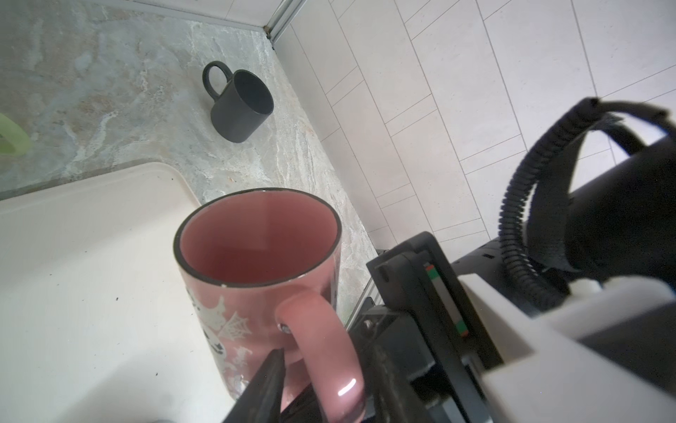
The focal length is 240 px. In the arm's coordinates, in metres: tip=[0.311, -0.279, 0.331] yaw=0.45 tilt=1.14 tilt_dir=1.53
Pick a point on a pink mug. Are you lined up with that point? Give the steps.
Pink mug: pixel (254, 300)
Going straight down, the gripper lands at: (324, 361)
Gap right in the picture ~ -0.024 m
Gap up in the picture ~ 0.022 m
Picture right, in the arm's axes = (cos(yaw), sin(yaw)) = (cos(0.45), sin(0.45)) = (0.900, 0.435)
Picture up, in the arm's axes = (-sin(yaw), cos(yaw)) = (-0.435, 0.900)
Move = gap right * picture right + gap up * picture up = -0.024 * (0.900, 0.435) + 0.022 * (-0.435, 0.900) = (-0.031, 0.009) m
Goal = tip + move = (0.311, -0.279) + (-0.031, 0.009) = (0.280, -0.270) m
Distance to move = sqrt((-0.031)**2 + 0.009**2) = 0.032 m
Lined up (within 0.02 m)? 0.032 >= 0.02, so no
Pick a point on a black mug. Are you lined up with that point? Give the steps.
Black mug: pixel (243, 108)
Going straight down, the gripper lands at: (324, 361)
Gap right in the picture ~ 0.027 m (as if seen from straight overhead; perspective puts the point's pixel left of the landing spot)
Gap up in the picture ~ 0.355 m
Picture right, in the arm's axes = (cos(yaw), sin(yaw)) = (cos(0.45), sin(0.45)) = (0.900, 0.435)
Picture up, in the arm's axes = (-sin(yaw), cos(yaw)) = (-0.435, 0.900)
Move = gap right * picture right + gap up * picture up = 0.027 * (0.900, 0.435) + 0.355 * (-0.435, 0.900) = (-0.130, 0.331) m
Goal = tip + move = (0.311, -0.279) + (-0.130, 0.331) = (0.181, 0.052) m
Distance to move = sqrt((-0.130)**2 + 0.331**2) = 0.356 m
Lined up (within 0.02 m)? 0.356 >= 0.02, so no
